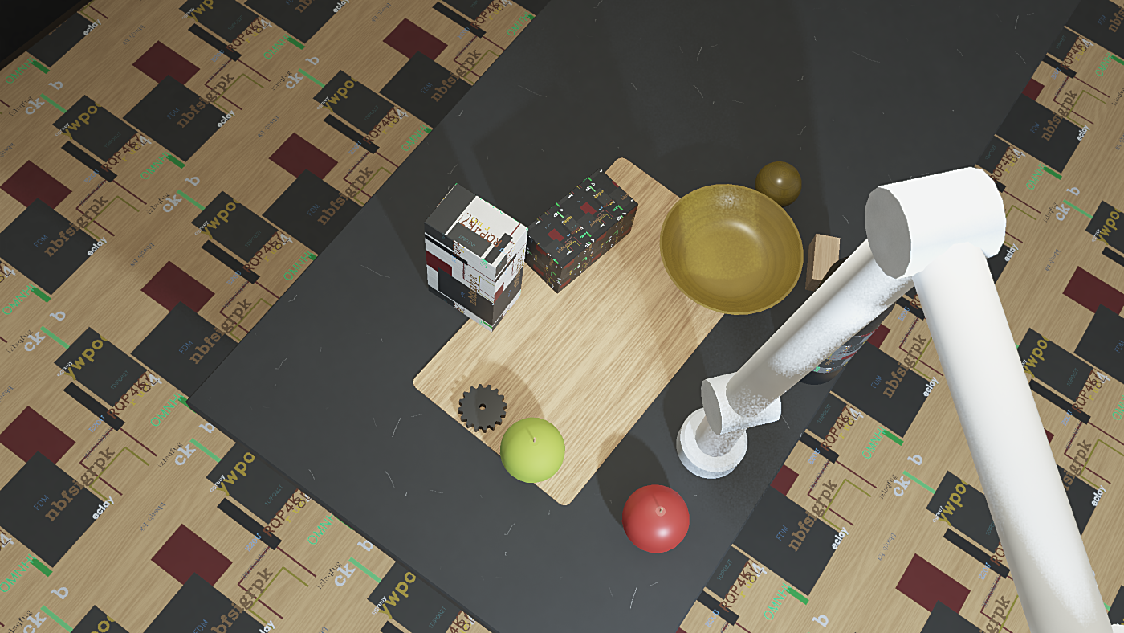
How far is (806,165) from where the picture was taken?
4.752ft

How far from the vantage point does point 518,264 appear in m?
1.243

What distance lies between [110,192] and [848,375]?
135.3 cm

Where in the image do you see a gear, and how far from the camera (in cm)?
[478,414], 127.0 cm

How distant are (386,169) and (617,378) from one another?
0.949 meters

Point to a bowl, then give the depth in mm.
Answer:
[731, 249], 1386 mm

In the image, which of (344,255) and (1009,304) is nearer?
(344,255)

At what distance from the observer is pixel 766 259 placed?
138.3 cm

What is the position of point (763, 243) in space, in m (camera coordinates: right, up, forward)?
(0.245, 0.088, 1.389)

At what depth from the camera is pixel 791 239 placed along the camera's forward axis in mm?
1370

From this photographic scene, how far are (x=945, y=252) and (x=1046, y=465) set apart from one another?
0.448ft

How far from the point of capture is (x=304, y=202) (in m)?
2.068

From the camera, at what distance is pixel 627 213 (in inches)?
51.86

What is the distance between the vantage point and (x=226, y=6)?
7.291 ft

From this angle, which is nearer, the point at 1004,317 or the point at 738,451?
the point at 1004,317

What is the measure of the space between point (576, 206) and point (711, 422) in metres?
0.316

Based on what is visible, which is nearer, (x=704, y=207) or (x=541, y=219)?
(x=541, y=219)

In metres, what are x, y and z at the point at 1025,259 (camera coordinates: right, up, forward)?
(0.868, 0.107, 2.142)

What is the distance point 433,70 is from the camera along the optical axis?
2.202m
